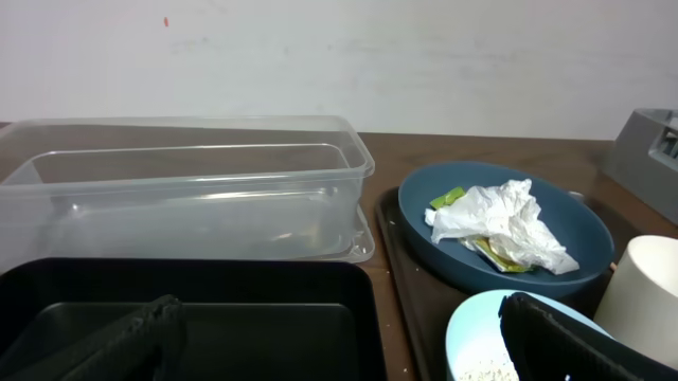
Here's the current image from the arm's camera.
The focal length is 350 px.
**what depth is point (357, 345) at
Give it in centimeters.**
Estimated at 26.0 centimeters.

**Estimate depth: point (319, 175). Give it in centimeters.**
Around 27.6 centimeters.

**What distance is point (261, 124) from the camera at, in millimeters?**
Around 369 millimeters.

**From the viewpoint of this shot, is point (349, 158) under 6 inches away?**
no

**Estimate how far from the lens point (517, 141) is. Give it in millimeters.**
I'd say 620 millimeters.

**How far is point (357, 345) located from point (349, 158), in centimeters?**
Straight line: 17.2 centimeters.

